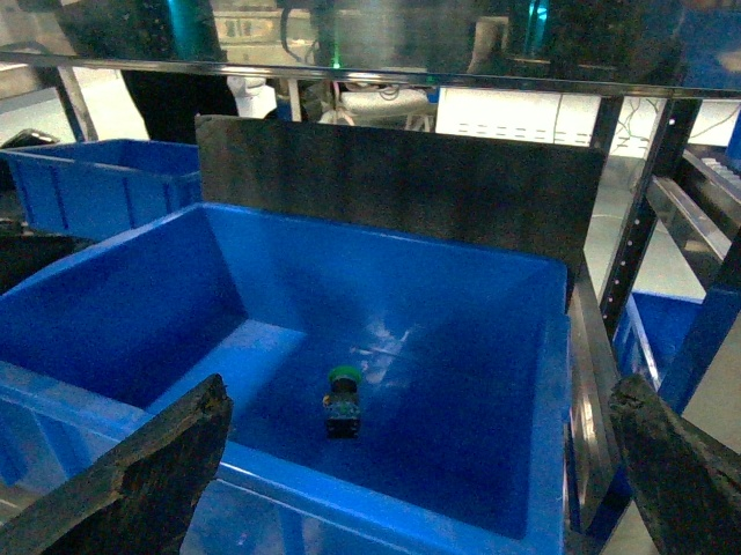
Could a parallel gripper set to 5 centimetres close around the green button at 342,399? Yep
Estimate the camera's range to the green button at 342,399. Depth: 0.488 metres.
